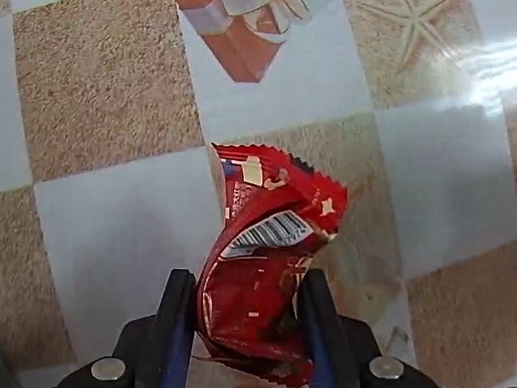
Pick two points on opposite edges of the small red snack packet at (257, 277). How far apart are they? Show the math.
Physical size ≈ 5.2 cm
Edge pixels: (239, 368), (284, 152)
Size in pixels = √((284 - 239)² + (368 - 152)²) = 221 px
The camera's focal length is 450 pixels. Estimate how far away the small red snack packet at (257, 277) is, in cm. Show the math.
Distance = focal length × physical size / size in pixels = 450 × 5.2 / 221 = 10.6 cm
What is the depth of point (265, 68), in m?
0.154
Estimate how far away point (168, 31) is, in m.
0.151
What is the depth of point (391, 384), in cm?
7.2
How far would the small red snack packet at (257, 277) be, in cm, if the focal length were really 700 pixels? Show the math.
Distance = focal length × physical size / size in pixels = 700 × 5.2 / 221 = 16.5 cm
